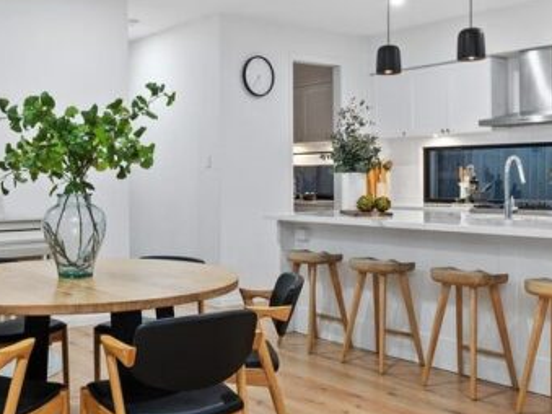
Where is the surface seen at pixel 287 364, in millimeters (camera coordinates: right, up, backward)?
(60, -958, -4872)

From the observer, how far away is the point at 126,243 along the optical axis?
610 cm

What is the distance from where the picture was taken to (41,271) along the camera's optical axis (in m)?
3.39

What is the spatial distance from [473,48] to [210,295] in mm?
2722

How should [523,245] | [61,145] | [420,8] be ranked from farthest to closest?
[420,8], [523,245], [61,145]

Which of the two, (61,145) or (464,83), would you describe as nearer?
(61,145)

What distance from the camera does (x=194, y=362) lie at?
2.46m

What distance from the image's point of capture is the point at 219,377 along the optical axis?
2549mm

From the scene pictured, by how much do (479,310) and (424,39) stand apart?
3702mm

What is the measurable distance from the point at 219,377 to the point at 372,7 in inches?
194

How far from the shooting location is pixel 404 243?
4992 millimetres

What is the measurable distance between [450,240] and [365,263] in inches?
20.2

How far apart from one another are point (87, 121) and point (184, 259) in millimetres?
1175

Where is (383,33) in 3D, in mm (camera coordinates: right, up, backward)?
(1084, 1771, -7945)

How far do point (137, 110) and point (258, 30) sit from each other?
13.6 feet

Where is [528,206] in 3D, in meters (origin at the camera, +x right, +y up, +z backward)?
(2.15, 0.02, -6.94)

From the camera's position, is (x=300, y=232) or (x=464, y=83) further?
(x=464, y=83)

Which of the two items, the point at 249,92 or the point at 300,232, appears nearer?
the point at 300,232

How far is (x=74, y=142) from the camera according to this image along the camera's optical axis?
3.06 metres

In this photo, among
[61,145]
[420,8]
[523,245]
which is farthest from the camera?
[420,8]

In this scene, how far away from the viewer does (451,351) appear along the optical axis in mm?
4783

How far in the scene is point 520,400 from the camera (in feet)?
13.2

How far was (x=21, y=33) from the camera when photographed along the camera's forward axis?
5.56 m
